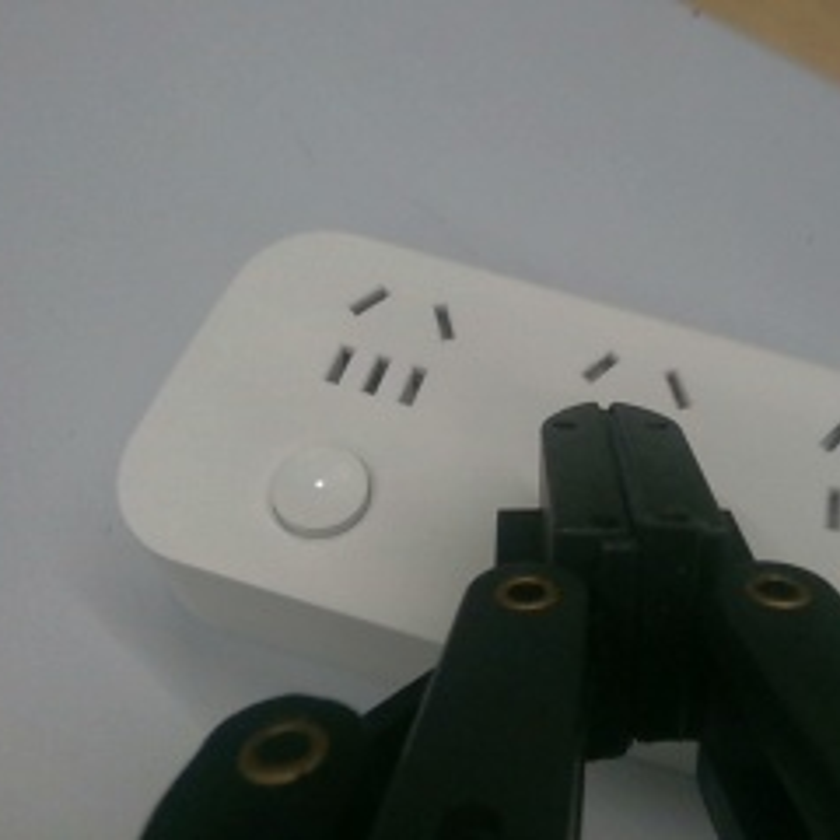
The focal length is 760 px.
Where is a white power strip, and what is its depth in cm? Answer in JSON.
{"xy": [757, 474], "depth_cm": 12.3}
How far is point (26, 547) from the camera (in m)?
0.136
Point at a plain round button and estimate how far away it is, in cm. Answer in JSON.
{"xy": [323, 491], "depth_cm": 11.1}
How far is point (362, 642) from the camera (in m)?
0.112
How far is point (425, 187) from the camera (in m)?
0.193
